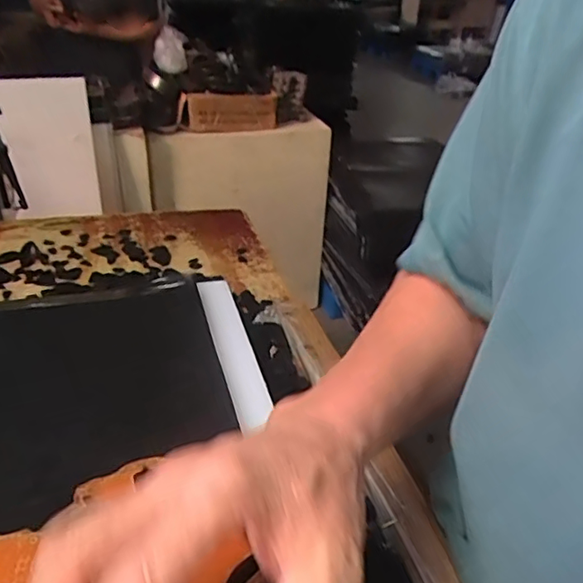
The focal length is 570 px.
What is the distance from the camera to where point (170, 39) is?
169.1 cm

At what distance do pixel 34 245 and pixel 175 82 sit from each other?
1202 mm

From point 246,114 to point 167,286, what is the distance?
4.064ft

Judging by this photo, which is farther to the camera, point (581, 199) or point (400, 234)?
point (400, 234)

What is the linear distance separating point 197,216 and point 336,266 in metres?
1.16

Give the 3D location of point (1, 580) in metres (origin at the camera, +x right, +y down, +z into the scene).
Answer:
(-0.149, 0.148, 0.292)

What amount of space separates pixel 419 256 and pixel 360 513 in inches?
8.18

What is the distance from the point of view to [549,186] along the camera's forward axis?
0.26 meters

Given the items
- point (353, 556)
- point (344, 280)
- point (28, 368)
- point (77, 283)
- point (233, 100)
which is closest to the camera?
point (353, 556)

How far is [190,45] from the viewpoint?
5.603ft

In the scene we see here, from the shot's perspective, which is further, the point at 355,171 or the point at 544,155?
the point at 355,171

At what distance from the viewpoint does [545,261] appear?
249mm

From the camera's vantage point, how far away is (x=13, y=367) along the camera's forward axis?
1.867 feet

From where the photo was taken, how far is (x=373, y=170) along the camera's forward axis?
5.926 feet

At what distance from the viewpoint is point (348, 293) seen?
6.057ft

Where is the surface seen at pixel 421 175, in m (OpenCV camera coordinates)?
(0.424, -0.378, 1.853)

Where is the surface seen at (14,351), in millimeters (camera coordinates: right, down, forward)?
(-272, 59, 560)

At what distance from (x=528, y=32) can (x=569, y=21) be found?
1.05 inches

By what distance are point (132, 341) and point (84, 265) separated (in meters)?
0.14

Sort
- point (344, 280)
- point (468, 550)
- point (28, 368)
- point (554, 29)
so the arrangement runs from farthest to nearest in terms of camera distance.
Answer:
point (344, 280) → point (28, 368) → point (468, 550) → point (554, 29)

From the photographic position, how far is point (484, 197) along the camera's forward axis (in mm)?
327

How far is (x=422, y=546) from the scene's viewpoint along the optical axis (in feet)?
1.20

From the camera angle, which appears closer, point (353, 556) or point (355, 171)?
point (353, 556)
